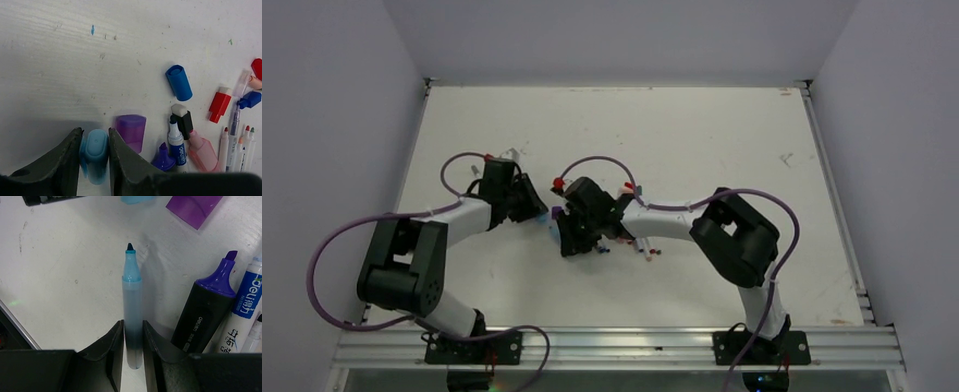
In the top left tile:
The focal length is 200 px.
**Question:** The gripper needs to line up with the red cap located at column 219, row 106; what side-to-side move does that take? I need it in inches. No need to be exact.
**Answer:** 5 to the right

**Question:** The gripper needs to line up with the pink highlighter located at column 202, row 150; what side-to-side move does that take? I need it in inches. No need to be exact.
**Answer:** 4 to the right

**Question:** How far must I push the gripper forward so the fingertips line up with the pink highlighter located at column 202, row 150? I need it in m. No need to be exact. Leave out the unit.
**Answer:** 0.02

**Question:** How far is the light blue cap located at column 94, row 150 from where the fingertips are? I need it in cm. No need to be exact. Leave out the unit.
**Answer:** 3

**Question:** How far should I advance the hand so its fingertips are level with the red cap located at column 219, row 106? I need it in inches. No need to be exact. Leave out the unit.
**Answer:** 2

